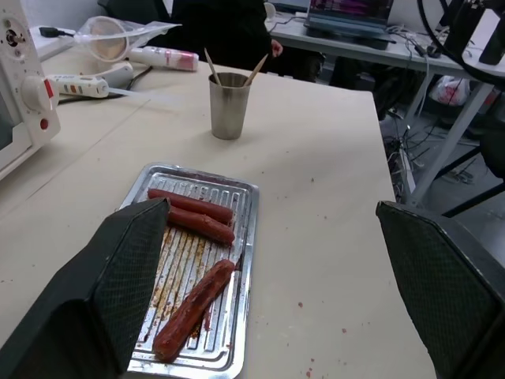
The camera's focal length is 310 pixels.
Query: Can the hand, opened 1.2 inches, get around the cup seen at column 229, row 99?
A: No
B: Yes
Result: A
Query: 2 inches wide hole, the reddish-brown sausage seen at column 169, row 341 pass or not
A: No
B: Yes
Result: B
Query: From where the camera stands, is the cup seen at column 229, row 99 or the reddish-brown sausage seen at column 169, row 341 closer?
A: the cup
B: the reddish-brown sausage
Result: B
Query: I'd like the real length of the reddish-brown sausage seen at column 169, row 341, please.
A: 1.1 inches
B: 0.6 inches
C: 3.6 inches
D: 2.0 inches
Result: C
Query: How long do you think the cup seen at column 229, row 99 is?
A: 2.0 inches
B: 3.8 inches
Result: B
